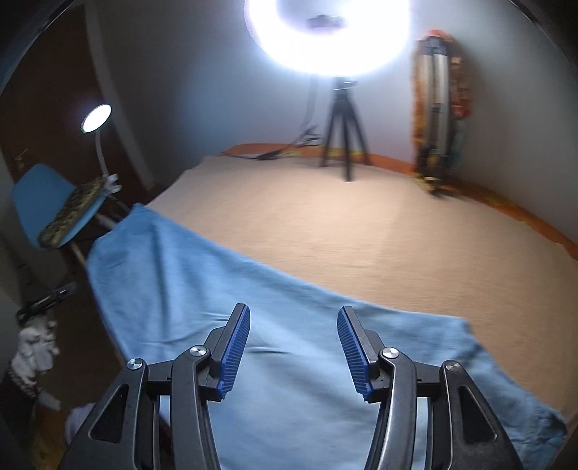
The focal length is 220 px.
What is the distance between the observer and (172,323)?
0.749 feet

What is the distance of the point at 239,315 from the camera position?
10.1cm

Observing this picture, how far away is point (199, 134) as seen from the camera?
2.373 ft

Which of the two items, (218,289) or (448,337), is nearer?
(448,337)

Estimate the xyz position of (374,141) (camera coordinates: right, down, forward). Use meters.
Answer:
(0.181, -0.230, 0.414)

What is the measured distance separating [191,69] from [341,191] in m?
0.647

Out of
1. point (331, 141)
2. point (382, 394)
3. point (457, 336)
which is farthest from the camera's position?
point (331, 141)

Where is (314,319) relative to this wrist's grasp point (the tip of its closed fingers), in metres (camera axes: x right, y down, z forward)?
(0.024, 0.036, 0.090)

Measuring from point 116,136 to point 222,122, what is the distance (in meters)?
1.224

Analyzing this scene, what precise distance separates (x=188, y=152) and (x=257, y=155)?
20.34 inches

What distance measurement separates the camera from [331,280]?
25.7 centimetres

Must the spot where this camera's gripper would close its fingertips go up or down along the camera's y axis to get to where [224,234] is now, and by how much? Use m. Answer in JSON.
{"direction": "up", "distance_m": 0.058}

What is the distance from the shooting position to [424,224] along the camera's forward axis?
0.297m

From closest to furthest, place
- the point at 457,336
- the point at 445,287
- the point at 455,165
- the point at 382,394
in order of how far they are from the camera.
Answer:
the point at 382,394 → the point at 457,336 → the point at 445,287 → the point at 455,165

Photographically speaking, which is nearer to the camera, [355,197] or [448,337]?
[448,337]

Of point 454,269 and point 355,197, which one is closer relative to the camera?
point 454,269

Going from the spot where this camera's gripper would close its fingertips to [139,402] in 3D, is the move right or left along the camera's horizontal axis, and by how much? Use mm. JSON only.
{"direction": "left", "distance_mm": 48}

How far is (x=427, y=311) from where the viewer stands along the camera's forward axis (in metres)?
0.212

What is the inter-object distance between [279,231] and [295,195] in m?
0.092

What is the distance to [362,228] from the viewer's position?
0.307 m

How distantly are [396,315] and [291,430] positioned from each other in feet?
0.503

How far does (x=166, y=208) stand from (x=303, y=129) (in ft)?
1.237

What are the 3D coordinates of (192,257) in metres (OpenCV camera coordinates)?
(-0.142, 0.013, 0.301)

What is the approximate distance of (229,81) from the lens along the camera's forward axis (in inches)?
18.95

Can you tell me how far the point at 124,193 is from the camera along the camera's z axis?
1329mm

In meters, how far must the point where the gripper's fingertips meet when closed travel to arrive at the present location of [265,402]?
0.105

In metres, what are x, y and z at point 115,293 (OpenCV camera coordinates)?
(-0.278, 0.071, 0.266)
